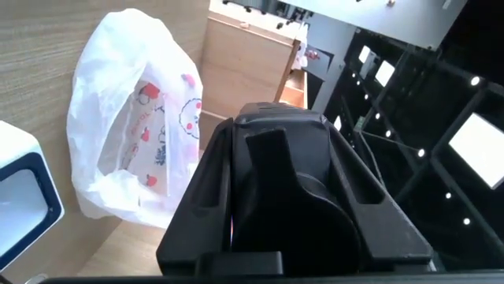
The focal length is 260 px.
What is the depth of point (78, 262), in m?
0.479
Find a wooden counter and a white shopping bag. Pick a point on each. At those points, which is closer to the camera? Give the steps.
Wooden counter: pixel (32, 64), depth ≈ 26.1 cm
White shopping bag: pixel (138, 118), depth ≈ 50.4 cm
Depths: 26.1 < 50.4
Closer: wooden counter
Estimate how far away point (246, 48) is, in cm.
73.9
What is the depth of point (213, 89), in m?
0.802
